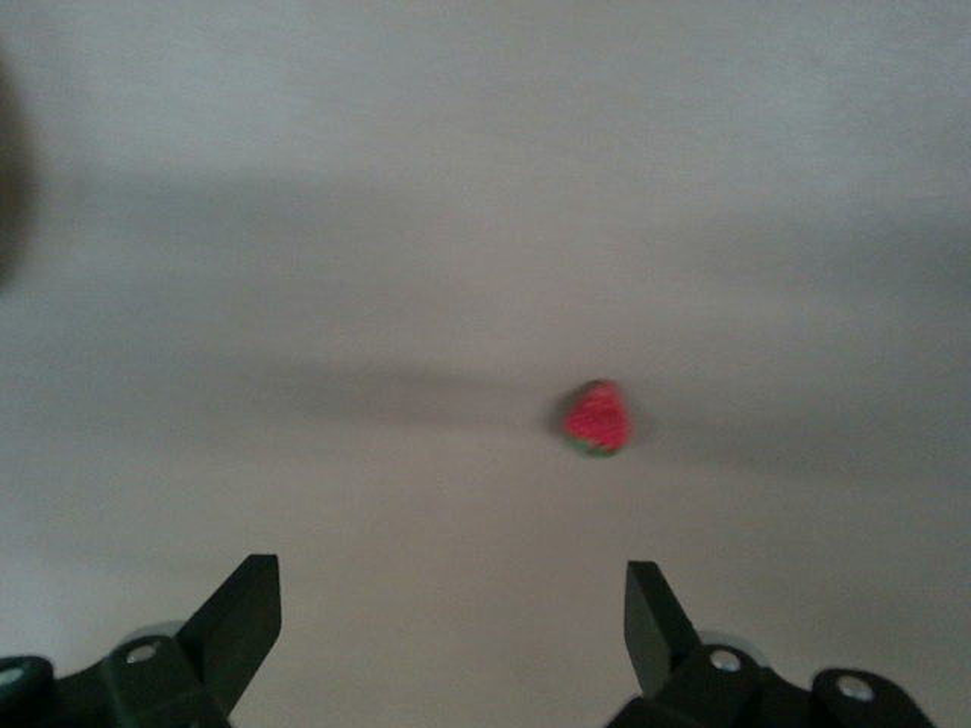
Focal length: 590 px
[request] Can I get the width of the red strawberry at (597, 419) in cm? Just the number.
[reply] 3.2
